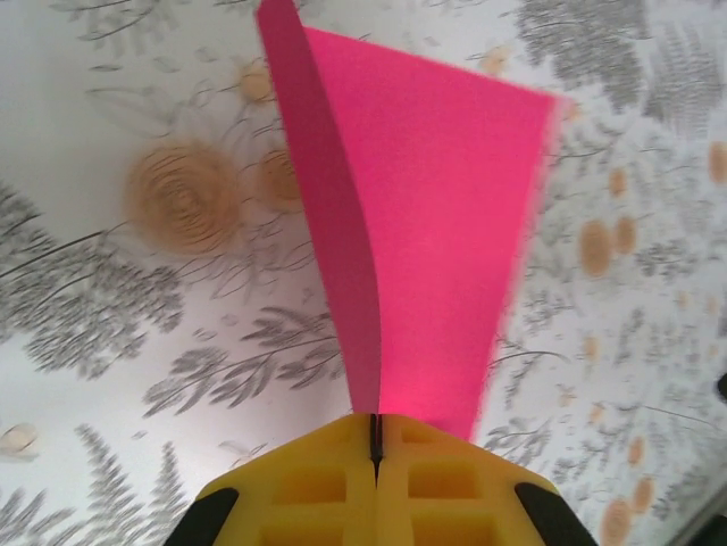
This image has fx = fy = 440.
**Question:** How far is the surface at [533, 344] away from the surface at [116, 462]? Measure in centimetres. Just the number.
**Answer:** 22.0

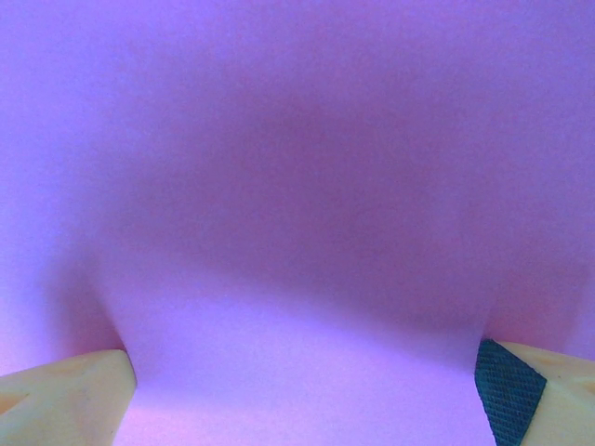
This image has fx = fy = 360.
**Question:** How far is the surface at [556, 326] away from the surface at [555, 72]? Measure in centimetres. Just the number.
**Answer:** 6.0

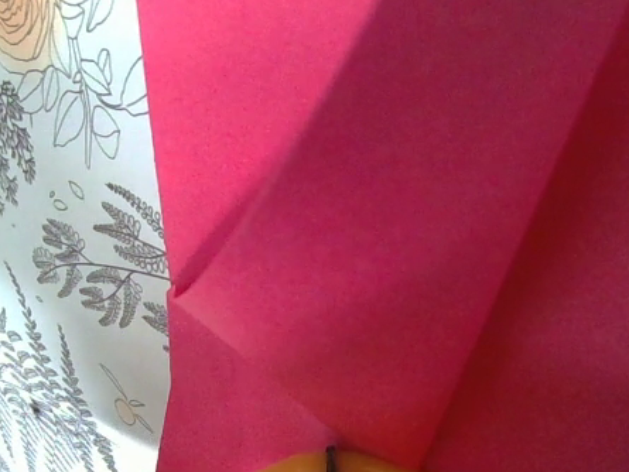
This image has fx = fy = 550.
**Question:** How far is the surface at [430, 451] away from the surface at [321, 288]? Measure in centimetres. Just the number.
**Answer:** 2.7

